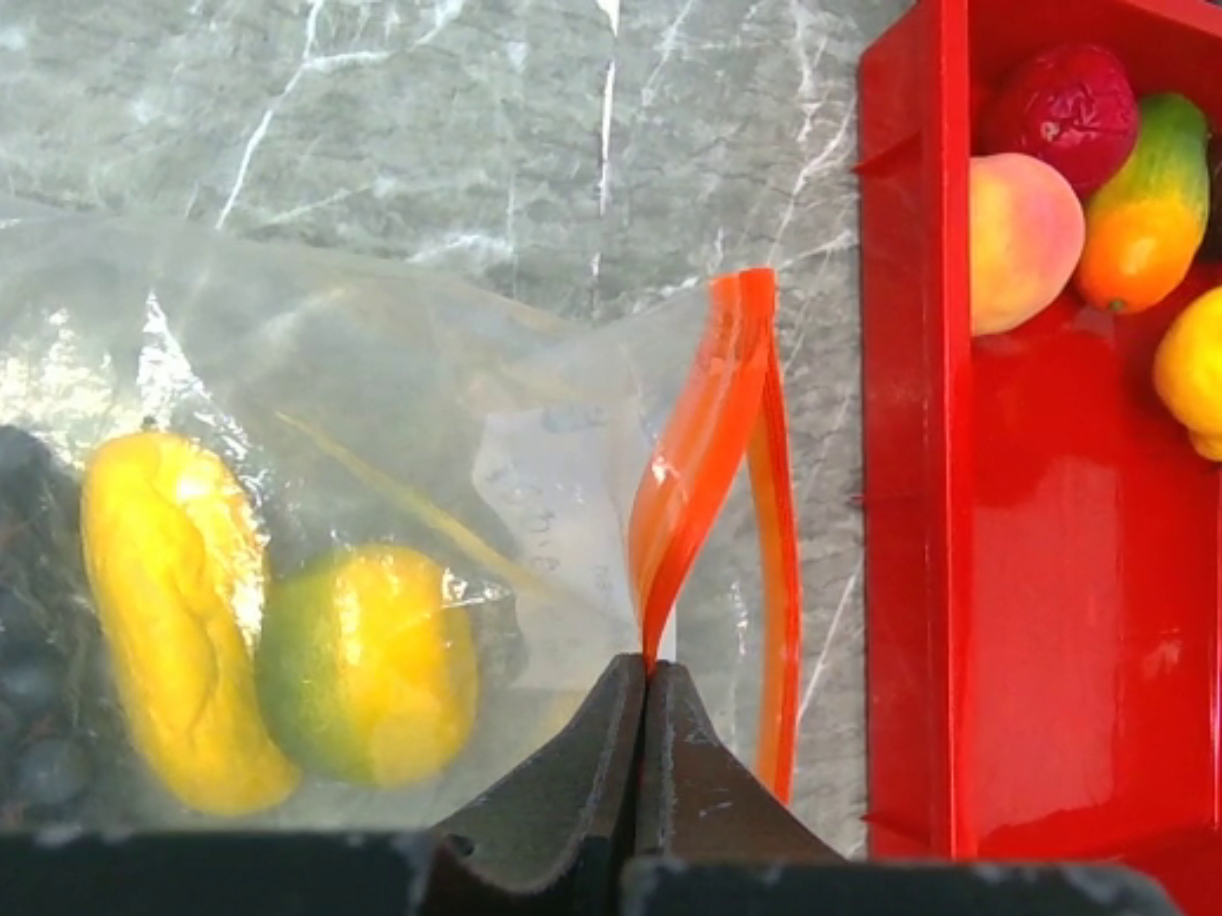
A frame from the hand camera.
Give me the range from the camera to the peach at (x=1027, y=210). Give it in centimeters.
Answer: 36.9 centimeters
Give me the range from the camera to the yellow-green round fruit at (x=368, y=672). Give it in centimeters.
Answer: 25.7 centimeters
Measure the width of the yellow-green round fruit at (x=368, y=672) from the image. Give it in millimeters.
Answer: 63 millimeters
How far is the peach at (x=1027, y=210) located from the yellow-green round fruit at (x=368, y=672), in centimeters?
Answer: 30.6 centimeters
